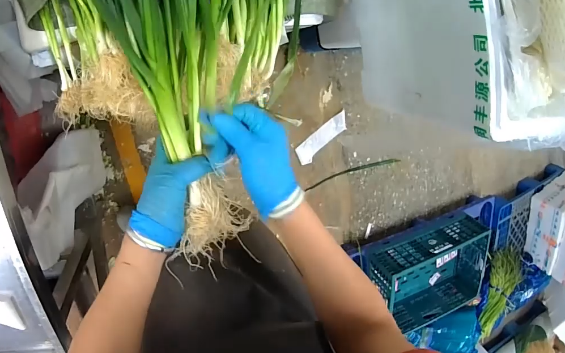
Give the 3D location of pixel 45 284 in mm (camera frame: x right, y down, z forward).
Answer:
(-404, 191, 482)

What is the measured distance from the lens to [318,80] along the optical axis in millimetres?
1372

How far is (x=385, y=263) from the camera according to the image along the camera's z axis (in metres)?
1.401

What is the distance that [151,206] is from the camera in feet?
1.207

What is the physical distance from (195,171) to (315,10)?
17.12 inches

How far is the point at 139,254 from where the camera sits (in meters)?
0.360

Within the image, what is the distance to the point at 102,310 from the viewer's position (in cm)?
32.6

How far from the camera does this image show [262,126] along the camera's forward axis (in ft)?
1.257

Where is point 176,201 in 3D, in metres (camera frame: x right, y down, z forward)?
(-0.118, 0.027, 0.376)

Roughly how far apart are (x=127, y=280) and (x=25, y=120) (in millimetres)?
842

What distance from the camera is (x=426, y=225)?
5.337ft

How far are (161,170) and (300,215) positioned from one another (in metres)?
0.168

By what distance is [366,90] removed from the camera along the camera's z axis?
0.734 m

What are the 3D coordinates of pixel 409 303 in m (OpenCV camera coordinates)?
(0.686, 0.621, 1.628)

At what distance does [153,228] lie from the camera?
36.6 cm
